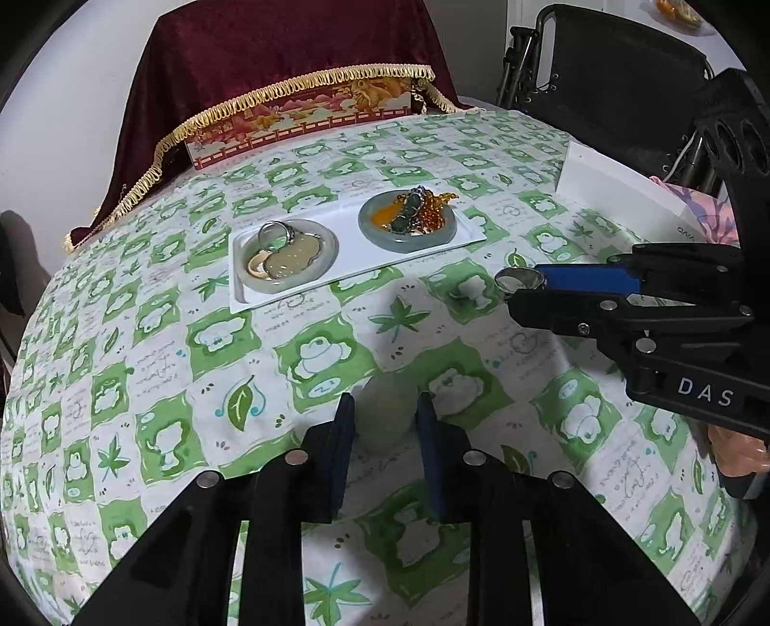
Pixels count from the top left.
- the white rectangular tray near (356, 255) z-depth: 8 inches
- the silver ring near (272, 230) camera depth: 8 inches
